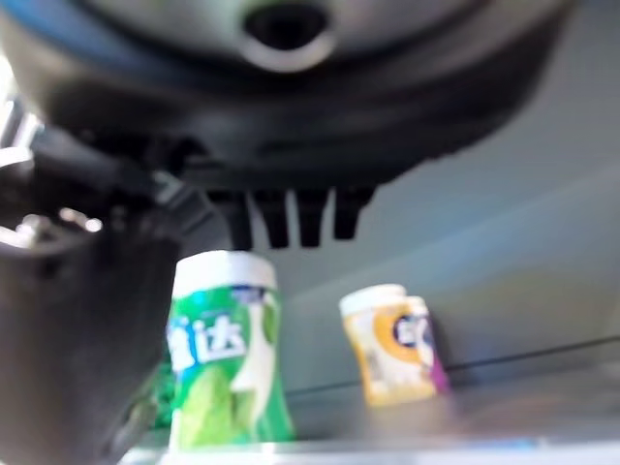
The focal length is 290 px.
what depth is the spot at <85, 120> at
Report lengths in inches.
1.9 in.
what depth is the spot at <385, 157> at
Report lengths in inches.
2.4 in.
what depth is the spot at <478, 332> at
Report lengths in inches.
10.3 in.
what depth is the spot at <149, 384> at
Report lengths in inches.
2.8 in.
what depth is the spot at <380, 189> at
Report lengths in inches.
14.9 in.
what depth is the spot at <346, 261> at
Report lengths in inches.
15.2 in.
